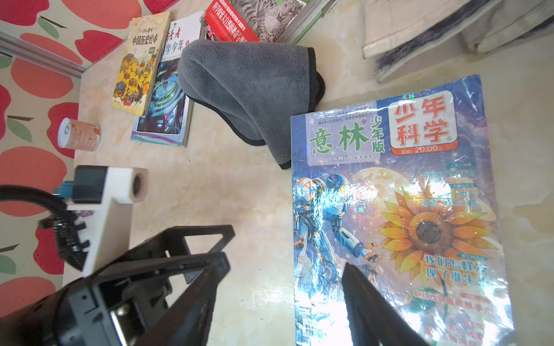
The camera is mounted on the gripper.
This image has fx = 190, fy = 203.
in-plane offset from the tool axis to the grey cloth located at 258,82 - left: 2 cm, up: 7 cm
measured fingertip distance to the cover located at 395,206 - 16 cm
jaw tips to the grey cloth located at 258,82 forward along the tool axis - 20 cm
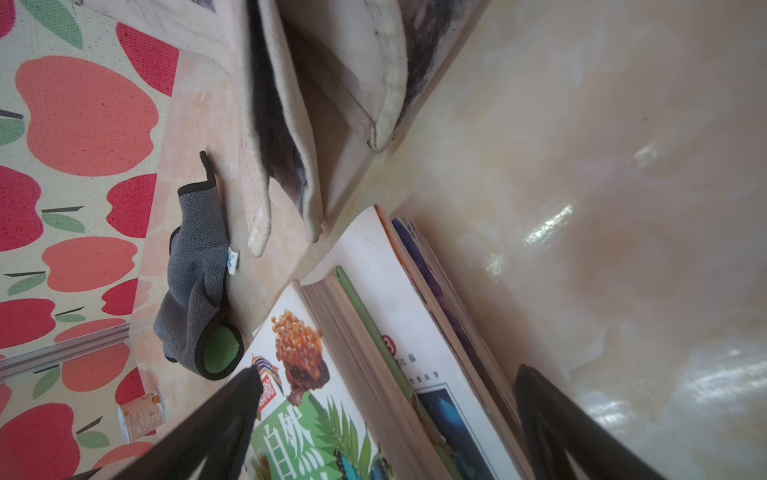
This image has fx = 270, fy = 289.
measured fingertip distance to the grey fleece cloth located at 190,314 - 30 cm
